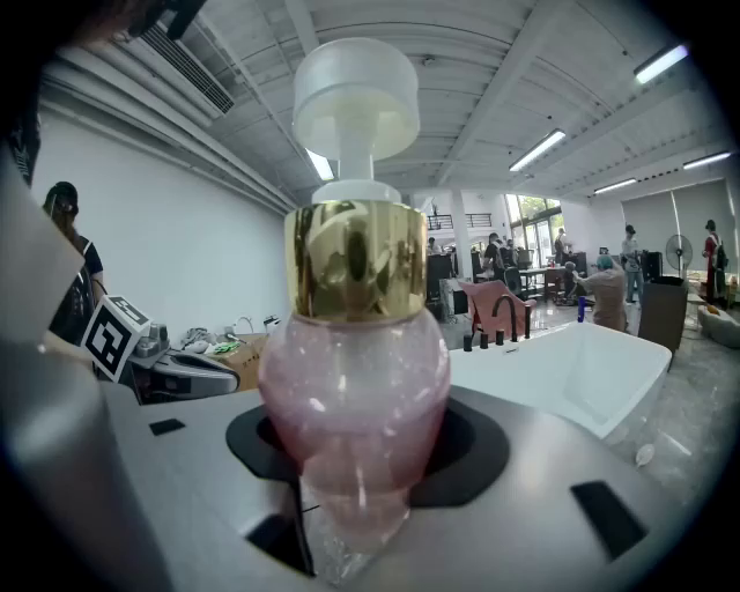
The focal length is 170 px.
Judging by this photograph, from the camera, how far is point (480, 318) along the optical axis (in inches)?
64.36

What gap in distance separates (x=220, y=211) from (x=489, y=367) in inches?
125.50

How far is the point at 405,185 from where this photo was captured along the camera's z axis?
10.318ft

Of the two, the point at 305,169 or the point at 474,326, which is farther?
the point at 305,169

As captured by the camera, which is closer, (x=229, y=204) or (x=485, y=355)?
(x=485, y=355)

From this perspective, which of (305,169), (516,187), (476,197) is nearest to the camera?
(305,169)

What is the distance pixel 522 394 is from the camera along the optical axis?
78.1 cm

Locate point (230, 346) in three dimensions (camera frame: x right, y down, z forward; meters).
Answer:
(-1.096, 0.418, 1.119)

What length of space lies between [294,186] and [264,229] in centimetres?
100.4

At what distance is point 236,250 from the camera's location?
82.44 inches

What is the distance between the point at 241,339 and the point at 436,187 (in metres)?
4.005

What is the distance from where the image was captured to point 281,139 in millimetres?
1634

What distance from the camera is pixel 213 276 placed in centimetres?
165.7

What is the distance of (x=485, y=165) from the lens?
2.534 m

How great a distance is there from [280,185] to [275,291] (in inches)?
74.84

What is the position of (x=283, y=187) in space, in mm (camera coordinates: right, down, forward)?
(-1601, -1935, 2735)

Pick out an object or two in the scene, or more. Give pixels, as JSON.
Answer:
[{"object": "bottle", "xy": [354, 393]}]

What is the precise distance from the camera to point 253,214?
97.71 inches
